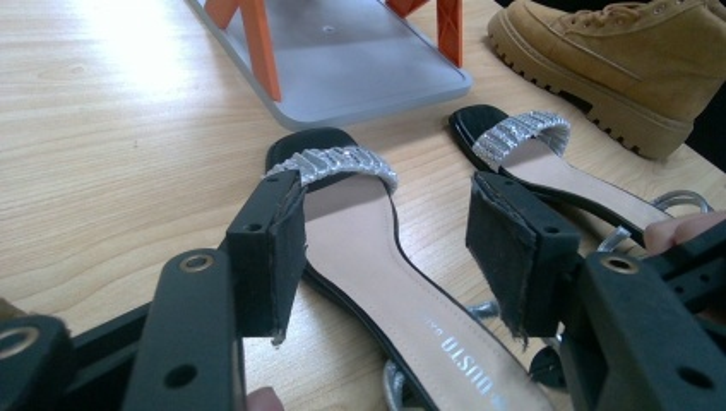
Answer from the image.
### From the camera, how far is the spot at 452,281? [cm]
25.5 cm

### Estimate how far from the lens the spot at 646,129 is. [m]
0.424 m

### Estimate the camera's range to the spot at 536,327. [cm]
8.3 cm

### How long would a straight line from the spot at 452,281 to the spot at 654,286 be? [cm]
19.4 cm

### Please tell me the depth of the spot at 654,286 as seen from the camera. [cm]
6.5 cm

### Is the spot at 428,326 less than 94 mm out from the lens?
no

